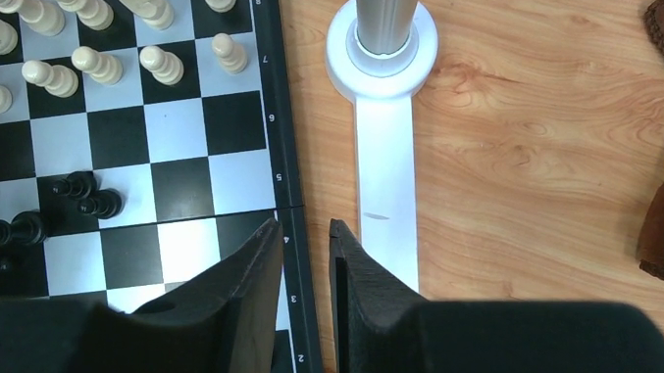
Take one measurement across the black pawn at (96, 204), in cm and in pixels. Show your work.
Physical size ~ 2.3 cm
Opposite edges: (78, 204), (122, 204)
Size in pixels = 122 - 78 = 44 px
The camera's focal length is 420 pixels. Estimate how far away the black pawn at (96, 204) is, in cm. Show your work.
Distance from the camera = focal length * physical size / size in pixels = 420 * 2.3 / 44 = 22.0 cm
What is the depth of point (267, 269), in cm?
10.9
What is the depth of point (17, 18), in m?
0.228
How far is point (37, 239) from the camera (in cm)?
22.0
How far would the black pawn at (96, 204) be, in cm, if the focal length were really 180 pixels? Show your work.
Distance from the camera = focal length * physical size / size in pixels = 180 * 2.3 / 44 = 9.4 cm
